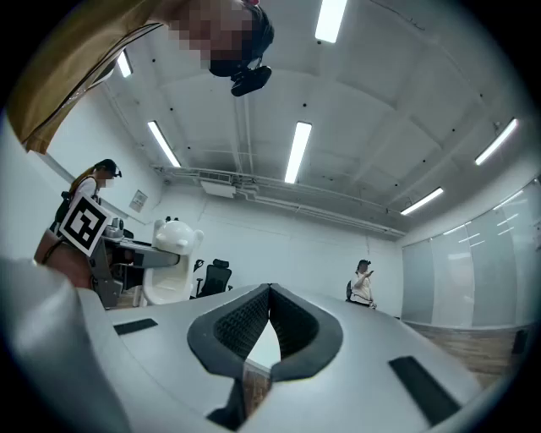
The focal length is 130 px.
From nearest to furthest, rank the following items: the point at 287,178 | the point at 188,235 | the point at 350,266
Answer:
the point at 188,235
the point at 287,178
the point at 350,266

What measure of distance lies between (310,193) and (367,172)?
5.237 feet

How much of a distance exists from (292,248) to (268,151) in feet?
7.903

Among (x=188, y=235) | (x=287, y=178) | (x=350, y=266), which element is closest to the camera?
(x=188, y=235)

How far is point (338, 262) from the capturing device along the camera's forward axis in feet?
10.169

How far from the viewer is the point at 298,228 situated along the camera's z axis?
11.130 ft

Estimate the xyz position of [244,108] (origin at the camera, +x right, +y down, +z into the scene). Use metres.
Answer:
(-0.461, -2.004, 1.826)

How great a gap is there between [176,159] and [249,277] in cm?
316.9

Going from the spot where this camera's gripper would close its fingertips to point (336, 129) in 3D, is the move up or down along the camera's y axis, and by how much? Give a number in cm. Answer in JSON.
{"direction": "up", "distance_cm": 180.8}

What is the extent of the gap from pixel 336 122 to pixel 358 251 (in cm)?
332.5

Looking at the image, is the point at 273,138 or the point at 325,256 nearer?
the point at 273,138

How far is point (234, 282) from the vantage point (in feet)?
9.080

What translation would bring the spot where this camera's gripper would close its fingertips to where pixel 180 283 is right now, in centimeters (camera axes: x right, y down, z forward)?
(-16.0, 6.3, 8.8)

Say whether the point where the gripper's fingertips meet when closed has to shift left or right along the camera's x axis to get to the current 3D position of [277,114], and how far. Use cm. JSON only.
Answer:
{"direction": "right", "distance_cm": 13.6}

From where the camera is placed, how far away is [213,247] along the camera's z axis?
9.964ft

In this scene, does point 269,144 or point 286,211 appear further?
point 286,211

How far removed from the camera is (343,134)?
2.029m

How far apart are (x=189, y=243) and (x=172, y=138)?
3.787 m

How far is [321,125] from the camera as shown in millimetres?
1991

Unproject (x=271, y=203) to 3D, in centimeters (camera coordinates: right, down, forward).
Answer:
(2.9, -43.3, 310.8)

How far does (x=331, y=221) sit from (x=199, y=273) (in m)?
3.829

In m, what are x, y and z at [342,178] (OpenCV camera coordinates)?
(1.970, -1.154, 3.135)

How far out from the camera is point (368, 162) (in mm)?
2260

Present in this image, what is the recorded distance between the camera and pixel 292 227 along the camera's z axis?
3.390 meters

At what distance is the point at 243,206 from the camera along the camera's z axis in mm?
3530

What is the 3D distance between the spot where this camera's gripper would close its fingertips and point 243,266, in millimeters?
3072

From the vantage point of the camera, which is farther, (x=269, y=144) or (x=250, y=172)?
(x=250, y=172)
